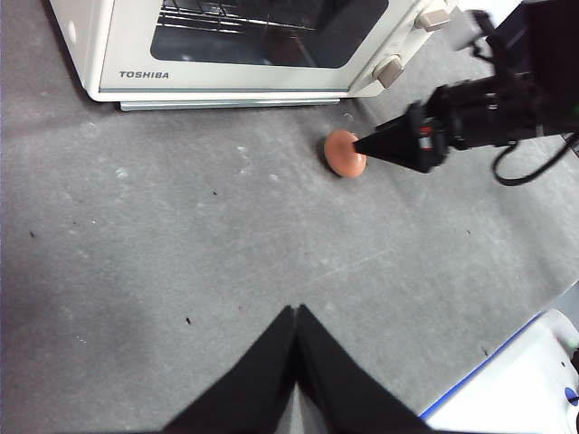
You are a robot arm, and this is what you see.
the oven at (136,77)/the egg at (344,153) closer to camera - the oven
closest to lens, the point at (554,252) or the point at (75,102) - the point at (75,102)
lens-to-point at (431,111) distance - 42.2 centimeters
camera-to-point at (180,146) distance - 39.1 centimeters
